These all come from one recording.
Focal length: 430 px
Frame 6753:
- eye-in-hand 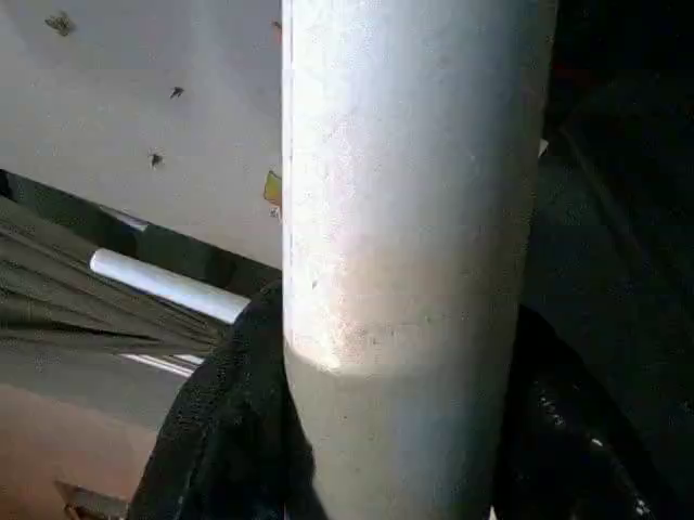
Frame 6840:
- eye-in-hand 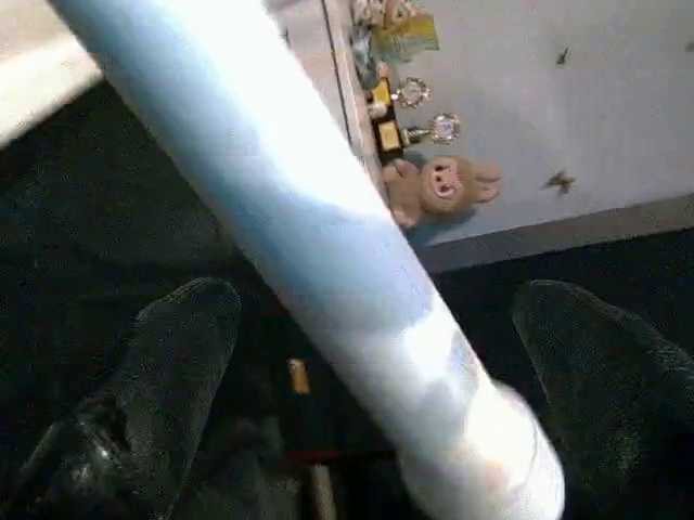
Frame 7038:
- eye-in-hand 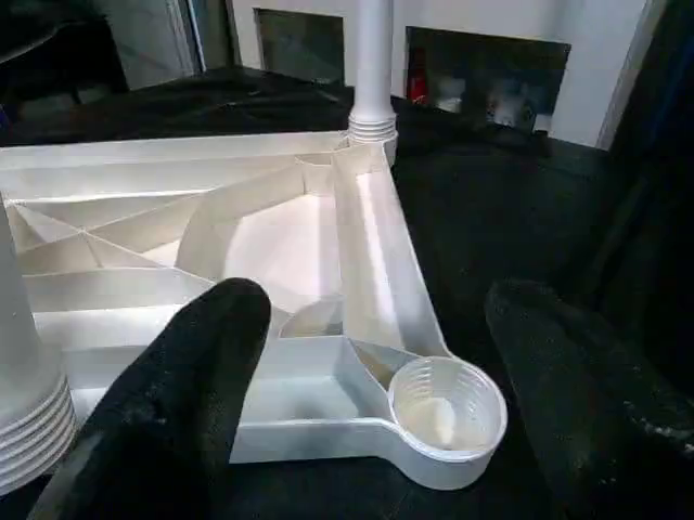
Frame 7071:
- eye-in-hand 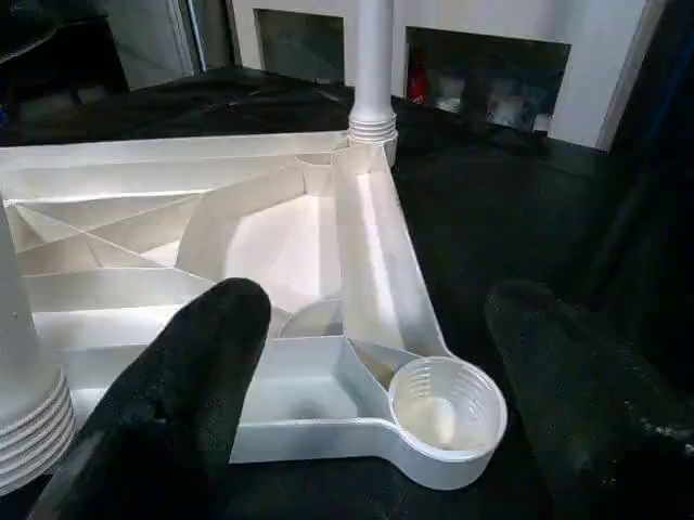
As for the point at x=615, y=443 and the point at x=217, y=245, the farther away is the point at x=217, y=245.
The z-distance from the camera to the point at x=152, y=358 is 7.1cm.
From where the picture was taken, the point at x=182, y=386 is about 6.7cm away.
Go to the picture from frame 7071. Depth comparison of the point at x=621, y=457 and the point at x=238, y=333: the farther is the point at x=238, y=333.
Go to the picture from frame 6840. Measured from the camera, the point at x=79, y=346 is 26.1cm away.
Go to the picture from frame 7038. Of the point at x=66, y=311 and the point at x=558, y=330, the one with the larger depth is the point at x=66, y=311.
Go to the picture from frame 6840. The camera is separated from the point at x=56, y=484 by 5.1cm.
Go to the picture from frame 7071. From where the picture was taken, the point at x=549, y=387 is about 7.8cm away.
